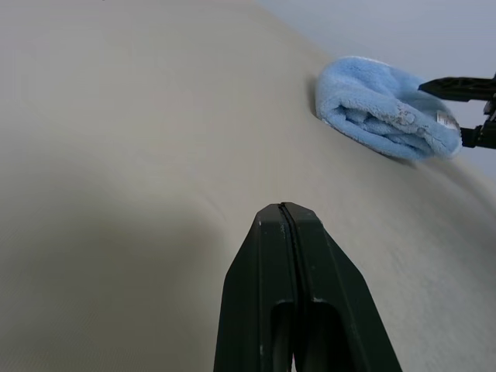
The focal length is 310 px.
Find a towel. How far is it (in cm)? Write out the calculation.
Location: (369, 100)
Edge pixels: (317, 82), (461, 140)
Apparent size = sqrt((461 - 317)**2 + (140 - 82)**2) = 155 px
True size ~ 15.1 cm
Depth = focal length * true size / apparent size = 310 * 15.1 / 155 = 30.2 cm
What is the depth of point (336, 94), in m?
0.296
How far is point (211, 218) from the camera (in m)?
0.153
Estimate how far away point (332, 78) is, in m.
0.323
